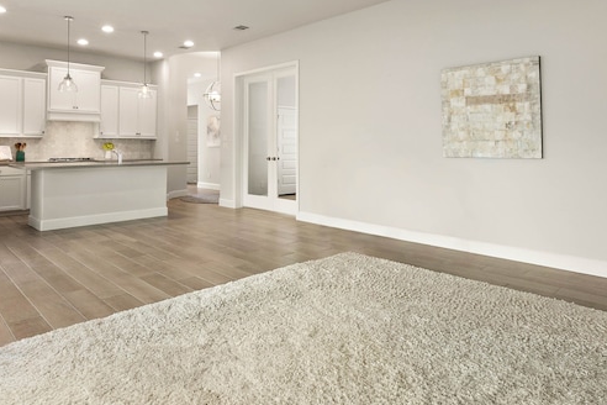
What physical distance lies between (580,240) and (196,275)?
3492mm

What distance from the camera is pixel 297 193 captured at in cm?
677

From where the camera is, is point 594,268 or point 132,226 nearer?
point 594,268

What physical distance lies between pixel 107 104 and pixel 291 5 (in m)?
4.80

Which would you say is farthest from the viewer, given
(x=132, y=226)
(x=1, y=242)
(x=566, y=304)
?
(x=132, y=226)

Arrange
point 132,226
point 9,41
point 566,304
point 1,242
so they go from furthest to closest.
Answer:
point 9,41 → point 132,226 → point 1,242 → point 566,304

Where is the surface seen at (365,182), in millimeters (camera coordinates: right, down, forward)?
(829, -275, 5785)

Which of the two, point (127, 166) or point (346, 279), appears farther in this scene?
point (127, 166)

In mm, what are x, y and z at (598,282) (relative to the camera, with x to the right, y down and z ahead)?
(2511, 674, 3753)

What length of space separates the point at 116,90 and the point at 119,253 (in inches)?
210

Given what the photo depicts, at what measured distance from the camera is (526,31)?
4246 millimetres

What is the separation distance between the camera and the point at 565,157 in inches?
161

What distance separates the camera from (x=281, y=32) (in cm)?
679

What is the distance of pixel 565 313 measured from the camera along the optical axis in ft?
9.57

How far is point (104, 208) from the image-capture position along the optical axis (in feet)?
20.2

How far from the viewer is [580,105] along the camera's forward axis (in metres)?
3.96

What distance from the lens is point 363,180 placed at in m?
5.82

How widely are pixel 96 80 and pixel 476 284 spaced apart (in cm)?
769

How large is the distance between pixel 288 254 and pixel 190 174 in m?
8.79

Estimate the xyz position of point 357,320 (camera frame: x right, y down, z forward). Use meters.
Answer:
(0.33, 0.73, 2.70)

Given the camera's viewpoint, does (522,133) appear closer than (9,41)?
Yes

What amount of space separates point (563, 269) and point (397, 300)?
2059mm

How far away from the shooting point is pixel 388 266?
401cm
